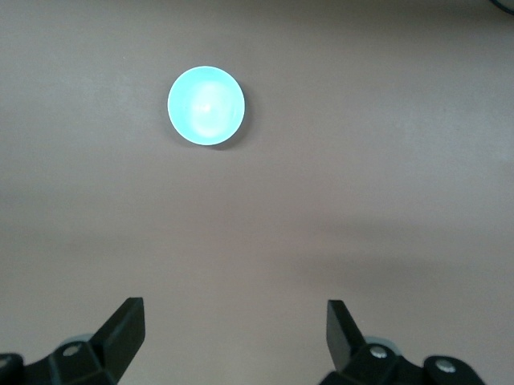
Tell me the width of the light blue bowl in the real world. 12.1 centimetres.
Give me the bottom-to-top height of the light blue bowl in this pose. 3.1 centimetres.
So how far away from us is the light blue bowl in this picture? 51.8 centimetres.
